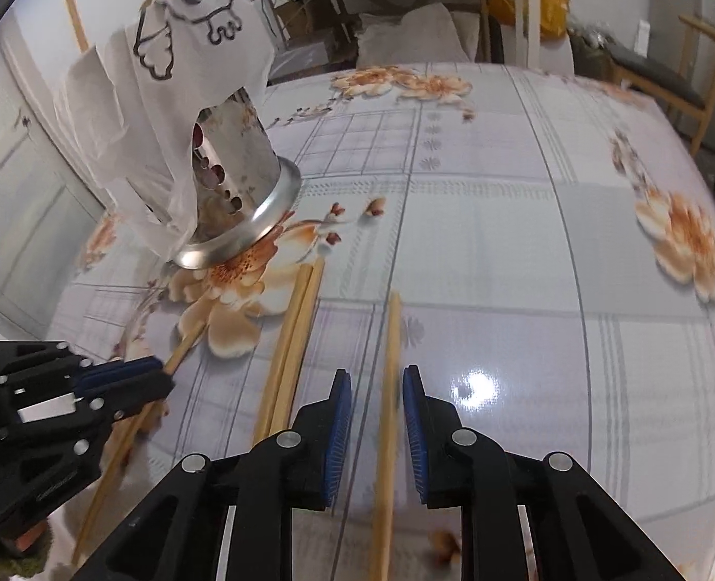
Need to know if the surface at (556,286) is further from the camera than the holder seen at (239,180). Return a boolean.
False
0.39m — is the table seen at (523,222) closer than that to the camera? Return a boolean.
True
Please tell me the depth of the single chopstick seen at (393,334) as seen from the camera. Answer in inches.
About 5.5in.
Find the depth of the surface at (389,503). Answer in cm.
About 10.1cm.
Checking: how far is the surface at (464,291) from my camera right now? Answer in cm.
About 14.3cm.
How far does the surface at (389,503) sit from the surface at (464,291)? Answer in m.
About 0.100m.
